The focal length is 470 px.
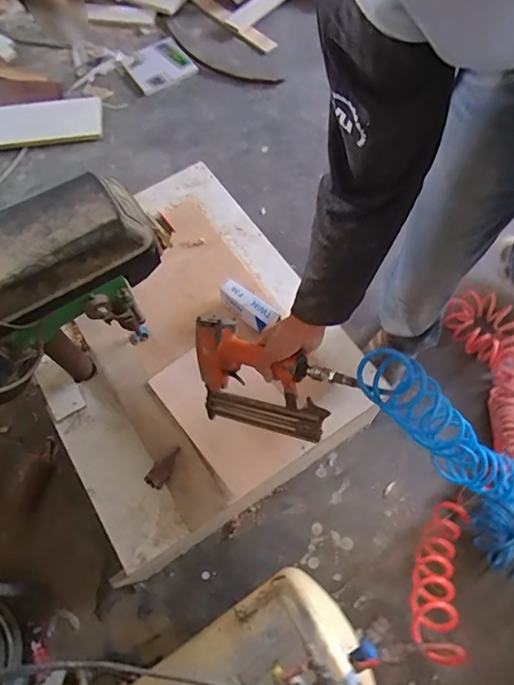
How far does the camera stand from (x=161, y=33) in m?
1.546

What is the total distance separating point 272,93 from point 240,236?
2.305 ft

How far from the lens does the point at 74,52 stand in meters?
1.516

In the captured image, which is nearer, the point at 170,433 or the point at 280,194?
the point at 170,433

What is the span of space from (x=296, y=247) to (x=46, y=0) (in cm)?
116.8

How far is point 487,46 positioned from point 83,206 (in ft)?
1.611

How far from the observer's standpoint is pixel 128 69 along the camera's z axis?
4.843 ft

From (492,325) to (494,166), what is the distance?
647mm

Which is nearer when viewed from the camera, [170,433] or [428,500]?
[170,433]

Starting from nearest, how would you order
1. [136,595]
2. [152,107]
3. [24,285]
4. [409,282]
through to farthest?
[24,285] → [409,282] → [136,595] → [152,107]

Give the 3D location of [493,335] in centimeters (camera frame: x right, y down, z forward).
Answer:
(55.0, -1.6, 109.4)

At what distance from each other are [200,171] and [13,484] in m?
0.805

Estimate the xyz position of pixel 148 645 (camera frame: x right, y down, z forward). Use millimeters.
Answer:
(-206, 574, 890)

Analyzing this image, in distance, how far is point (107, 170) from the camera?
140.1 cm

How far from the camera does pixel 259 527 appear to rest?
0.979m

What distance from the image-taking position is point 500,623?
0.903m

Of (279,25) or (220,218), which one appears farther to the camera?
(279,25)

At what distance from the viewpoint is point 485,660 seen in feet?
2.873

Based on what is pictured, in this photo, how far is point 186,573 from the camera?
0.947 metres

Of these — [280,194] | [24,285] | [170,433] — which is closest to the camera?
[24,285]

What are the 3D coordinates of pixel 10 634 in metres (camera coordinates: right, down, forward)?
(-0.447, 0.530, 0.851)

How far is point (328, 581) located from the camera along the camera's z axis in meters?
0.940

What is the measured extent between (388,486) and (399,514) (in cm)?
5.9
